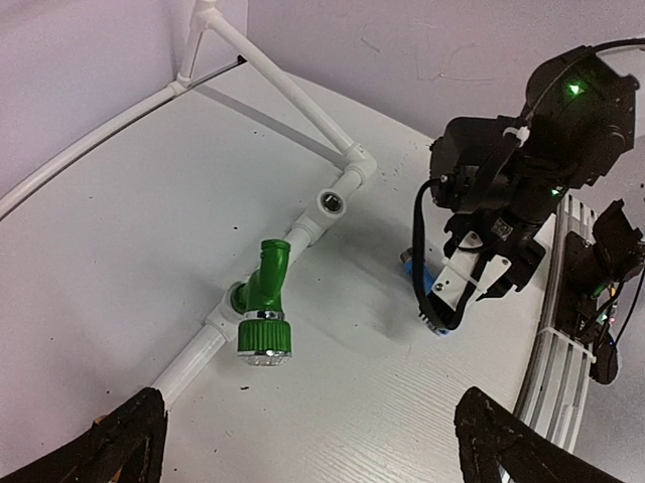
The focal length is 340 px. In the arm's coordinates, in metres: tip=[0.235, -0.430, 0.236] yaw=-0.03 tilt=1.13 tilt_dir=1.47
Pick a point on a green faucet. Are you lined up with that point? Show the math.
Green faucet: at (265, 331)
Where the gripper would land if lowered vertically: (276, 448)
Error right in the image ~ -0.017 m
Error up in the image ~ 0.071 m
Image right, in the arm's axes = (cos(yaw), sin(yaw)) = (cos(-0.03), sin(-0.03)) = (1.000, -0.030)
Image up, in the arm's axes = (-sin(yaw), cos(yaw)) = (0.030, 1.000)
Move = error right * image right + error up * image up = -0.017 * (1.000, -0.030) + 0.071 * (0.030, 1.000) = (-0.015, 0.072) m
Target = tip + move = (0.235, -0.430) + (-0.015, 0.072) = (0.220, -0.358) m
Length of the move = sqrt((-0.015)**2 + 0.072**2) = 0.074 m
Lined up (within 0.02 m)? 0.074 >= 0.02, so no
